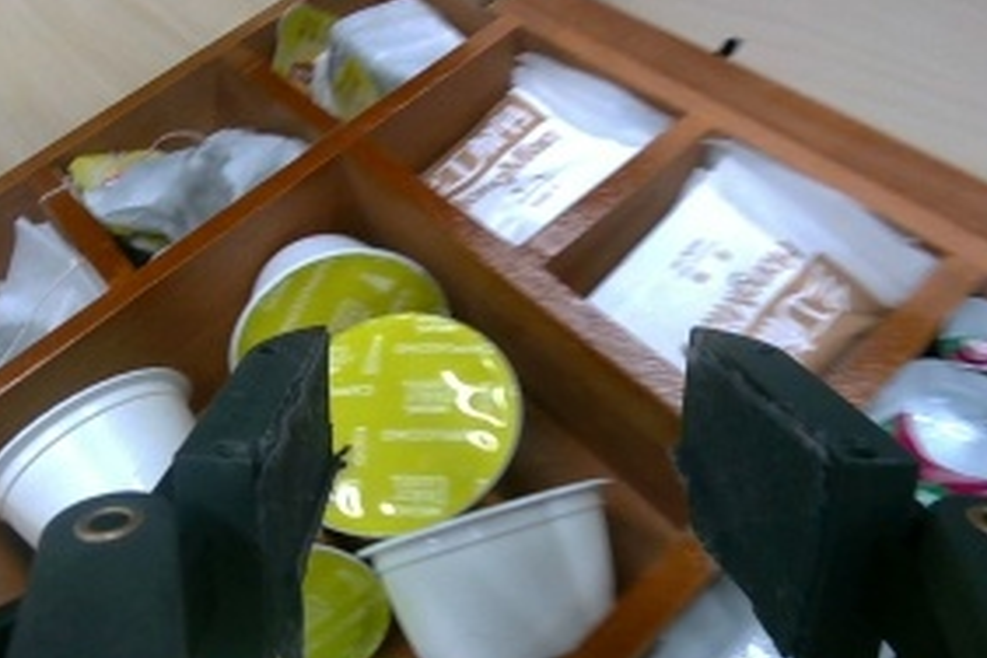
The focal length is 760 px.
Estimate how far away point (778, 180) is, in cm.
16.5
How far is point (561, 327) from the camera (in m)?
0.154
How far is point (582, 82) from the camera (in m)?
0.198
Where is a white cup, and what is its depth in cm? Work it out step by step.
Pixel: (498, 579)
Edge pixels: (407, 634), (609, 567)
Apparent size = sqrt((609 - 407)**2 + (634 - 567)**2) = 213 px
Real size ~ 3.8 cm
Distance from the camera = focal length * real size / apparent size = 760 * 3.8 / 213 = 13.6 cm
